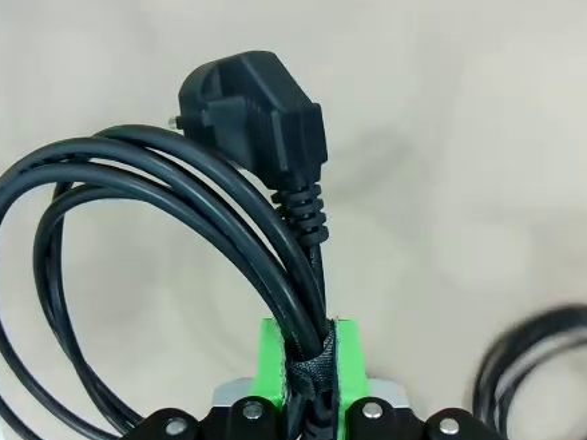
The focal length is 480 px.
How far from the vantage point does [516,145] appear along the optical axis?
279mm

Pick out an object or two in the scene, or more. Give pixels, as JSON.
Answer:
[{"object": "cable coil", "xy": [297, 218]}]

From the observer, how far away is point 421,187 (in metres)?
0.288

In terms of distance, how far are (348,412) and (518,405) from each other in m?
0.277

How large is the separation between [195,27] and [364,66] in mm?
105

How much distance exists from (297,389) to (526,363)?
0.240 metres

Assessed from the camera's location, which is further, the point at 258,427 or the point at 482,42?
the point at 482,42

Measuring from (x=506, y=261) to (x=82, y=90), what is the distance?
297mm

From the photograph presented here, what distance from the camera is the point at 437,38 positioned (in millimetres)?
271

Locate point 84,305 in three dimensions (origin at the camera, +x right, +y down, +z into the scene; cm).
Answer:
(-14.6, 5.9, 31.3)

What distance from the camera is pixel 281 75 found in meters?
0.128

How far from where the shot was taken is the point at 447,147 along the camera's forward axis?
282 mm

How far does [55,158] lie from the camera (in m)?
0.136

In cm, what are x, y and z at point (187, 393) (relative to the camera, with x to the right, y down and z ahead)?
(-7.5, 12.3, 32.1)

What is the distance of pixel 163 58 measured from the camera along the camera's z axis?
0.280 meters

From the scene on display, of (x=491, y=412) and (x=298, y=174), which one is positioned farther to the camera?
(x=491, y=412)

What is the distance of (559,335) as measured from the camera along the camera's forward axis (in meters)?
0.294

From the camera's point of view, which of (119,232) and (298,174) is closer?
(298,174)
